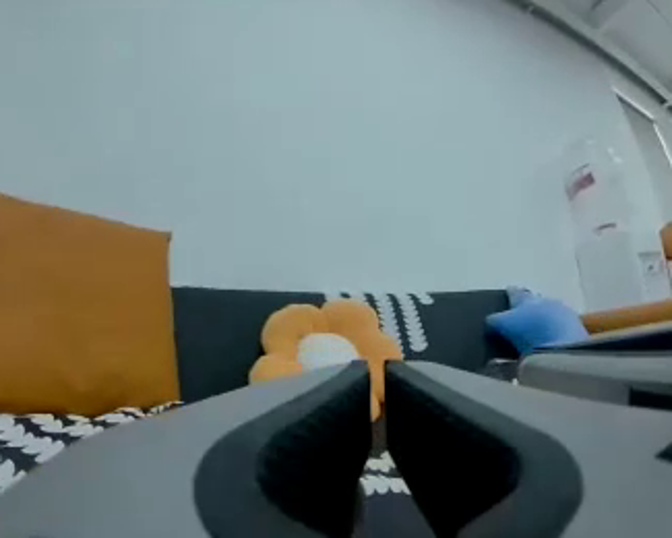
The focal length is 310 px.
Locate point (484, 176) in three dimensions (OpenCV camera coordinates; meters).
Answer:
(0.583, -0.350, 1.096)

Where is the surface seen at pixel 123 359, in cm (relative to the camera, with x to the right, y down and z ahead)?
(-38.4, 17.3, 52.2)

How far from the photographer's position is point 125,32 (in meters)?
0.86

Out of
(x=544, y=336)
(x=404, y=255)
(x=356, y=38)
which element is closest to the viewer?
(x=544, y=336)

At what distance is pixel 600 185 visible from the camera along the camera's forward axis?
107.8 centimetres

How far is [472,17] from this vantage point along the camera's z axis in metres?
1.47

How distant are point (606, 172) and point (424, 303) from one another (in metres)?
1.11

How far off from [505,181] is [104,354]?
1.36m

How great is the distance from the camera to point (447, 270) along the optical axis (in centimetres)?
94.0

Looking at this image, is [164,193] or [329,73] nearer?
[164,193]

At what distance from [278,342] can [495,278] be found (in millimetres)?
739

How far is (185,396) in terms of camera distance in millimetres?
610

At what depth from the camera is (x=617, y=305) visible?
950 mm

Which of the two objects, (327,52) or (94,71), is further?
(327,52)

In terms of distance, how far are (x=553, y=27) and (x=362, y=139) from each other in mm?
2590

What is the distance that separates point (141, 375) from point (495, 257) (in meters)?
1.05

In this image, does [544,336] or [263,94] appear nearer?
[544,336]

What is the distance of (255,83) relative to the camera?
3.106 ft

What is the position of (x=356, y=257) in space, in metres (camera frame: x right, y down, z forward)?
(0.057, -0.031, 0.870)

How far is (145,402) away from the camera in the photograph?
0.54 metres

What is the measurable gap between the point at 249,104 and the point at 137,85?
0.39 m

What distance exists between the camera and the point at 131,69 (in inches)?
33.07

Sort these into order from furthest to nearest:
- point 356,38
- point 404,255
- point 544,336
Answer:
point 356,38 → point 404,255 → point 544,336
